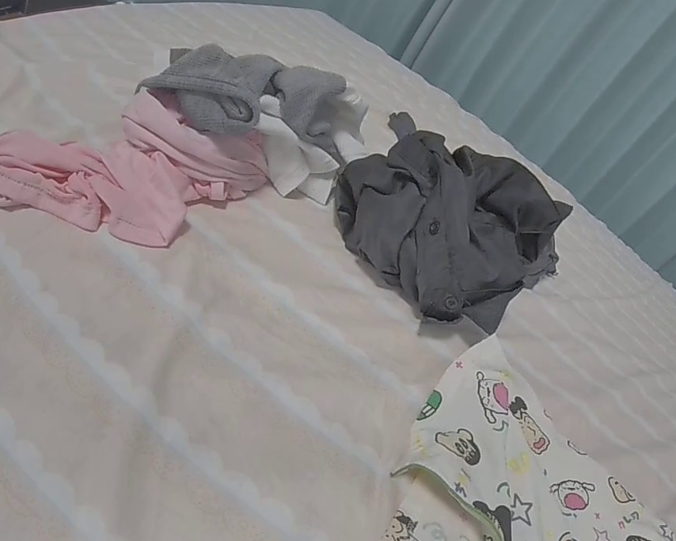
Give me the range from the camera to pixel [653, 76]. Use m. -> ~1.028 metres
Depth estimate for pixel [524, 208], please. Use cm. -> ~46.3 centimetres
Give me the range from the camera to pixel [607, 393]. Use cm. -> ~44.6 centimetres
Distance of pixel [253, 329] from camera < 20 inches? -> Yes
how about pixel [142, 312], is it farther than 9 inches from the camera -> Yes
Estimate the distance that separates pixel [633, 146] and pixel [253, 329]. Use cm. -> ~139.2 centimetres
